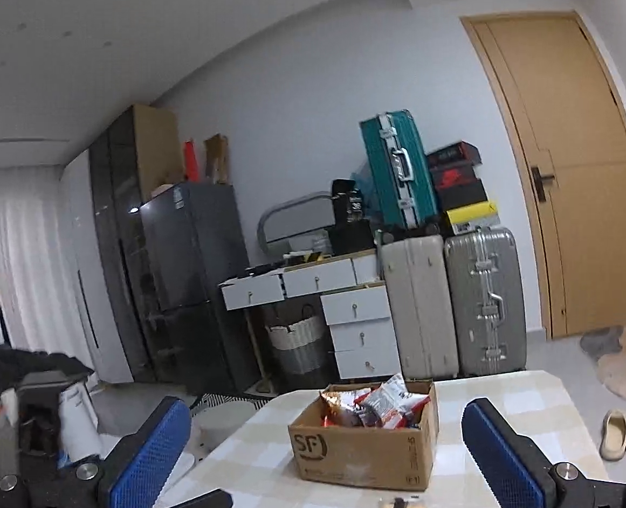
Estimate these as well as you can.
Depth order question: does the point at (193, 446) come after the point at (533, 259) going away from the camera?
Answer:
no
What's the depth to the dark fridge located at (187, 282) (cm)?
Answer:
The estimated depth of the dark fridge located at (187, 282) from the camera is 234 cm.
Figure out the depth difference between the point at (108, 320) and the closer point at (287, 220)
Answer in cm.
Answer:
Relative to the camera, the point at (108, 320) is deeper than the point at (287, 220) by 49 cm.
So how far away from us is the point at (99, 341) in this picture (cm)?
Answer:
The estimated depth of the point at (99, 341) from the camera is 313 cm.
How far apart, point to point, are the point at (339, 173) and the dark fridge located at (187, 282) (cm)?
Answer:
The Euclidean distance from the point at (339, 173) to the dark fridge located at (187, 282) measures 137 cm.
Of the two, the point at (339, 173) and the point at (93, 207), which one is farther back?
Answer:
Looking at the point at (339, 173) and the point at (93, 207), the one further back is the point at (93, 207).
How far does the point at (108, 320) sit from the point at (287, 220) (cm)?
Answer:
The real-world distance between the point at (287, 220) and the point at (108, 320) is approximately 226 cm.
